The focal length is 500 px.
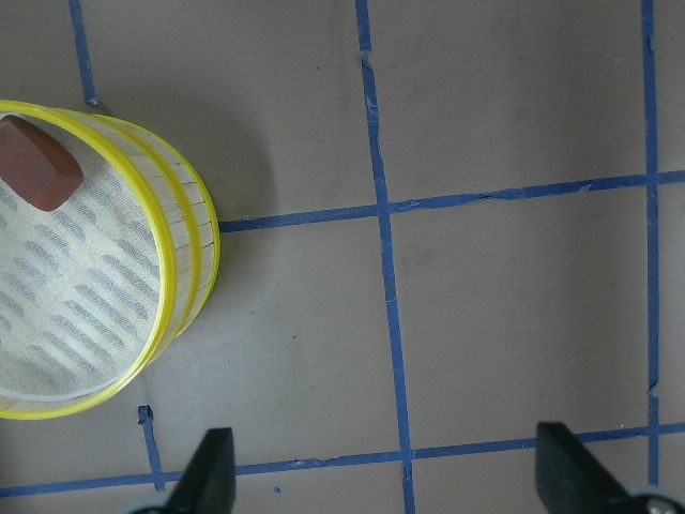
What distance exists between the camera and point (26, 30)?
0.42m

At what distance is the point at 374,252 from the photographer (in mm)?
446

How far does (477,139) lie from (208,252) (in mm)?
246

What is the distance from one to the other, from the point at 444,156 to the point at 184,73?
233 millimetres

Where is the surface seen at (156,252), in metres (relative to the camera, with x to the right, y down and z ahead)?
(-0.136, -0.004, 0.361)

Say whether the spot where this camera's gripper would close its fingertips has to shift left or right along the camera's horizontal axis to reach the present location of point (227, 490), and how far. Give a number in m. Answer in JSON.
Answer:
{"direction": "left", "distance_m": 0.044}

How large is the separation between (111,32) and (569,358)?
1.623 feet

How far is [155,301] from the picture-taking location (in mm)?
368

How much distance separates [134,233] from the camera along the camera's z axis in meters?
0.36

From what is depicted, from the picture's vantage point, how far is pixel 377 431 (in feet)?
1.56

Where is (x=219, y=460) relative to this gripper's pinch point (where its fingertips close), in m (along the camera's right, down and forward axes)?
(-0.044, -0.005, -0.032)

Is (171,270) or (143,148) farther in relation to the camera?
(143,148)

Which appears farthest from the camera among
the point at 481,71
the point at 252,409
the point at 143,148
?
the point at 252,409

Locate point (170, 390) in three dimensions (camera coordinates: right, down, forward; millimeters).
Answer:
(-165, 127, 473)

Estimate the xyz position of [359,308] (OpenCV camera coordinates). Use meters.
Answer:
(0.013, 0.047, 0.455)

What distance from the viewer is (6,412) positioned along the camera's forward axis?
0.35 m

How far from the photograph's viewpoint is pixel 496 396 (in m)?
0.47

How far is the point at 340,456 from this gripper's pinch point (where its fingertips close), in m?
0.35

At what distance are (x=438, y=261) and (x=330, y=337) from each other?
0.397ft

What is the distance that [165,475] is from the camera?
0.49 m

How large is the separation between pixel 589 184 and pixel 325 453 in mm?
345

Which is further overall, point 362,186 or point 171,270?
point 362,186

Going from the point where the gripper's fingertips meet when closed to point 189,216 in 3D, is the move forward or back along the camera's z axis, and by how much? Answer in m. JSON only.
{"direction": "forward", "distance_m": 0.209}

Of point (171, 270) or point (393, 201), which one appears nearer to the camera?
point (171, 270)

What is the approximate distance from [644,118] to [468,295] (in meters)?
0.21

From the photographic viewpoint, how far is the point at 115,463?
1.597 ft

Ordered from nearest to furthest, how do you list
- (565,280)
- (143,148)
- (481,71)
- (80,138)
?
1. (80,138)
2. (143,148)
3. (481,71)
4. (565,280)
